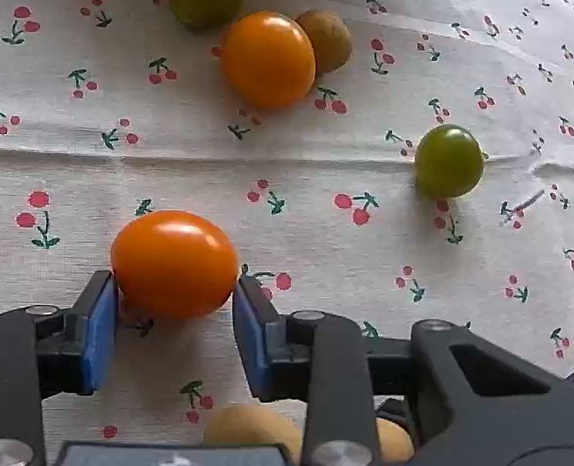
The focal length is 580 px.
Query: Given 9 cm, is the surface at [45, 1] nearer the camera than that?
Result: no
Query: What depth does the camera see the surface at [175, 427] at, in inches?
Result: Close to 6.2 in.
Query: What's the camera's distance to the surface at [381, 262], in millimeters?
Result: Estimated at 203 mm.
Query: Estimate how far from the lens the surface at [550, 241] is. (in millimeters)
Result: Its depth is about 239 mm.
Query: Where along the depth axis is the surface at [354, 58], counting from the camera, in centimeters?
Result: About 23.6 cm.
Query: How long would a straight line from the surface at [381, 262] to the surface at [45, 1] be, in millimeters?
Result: Best guess: 158 mm.
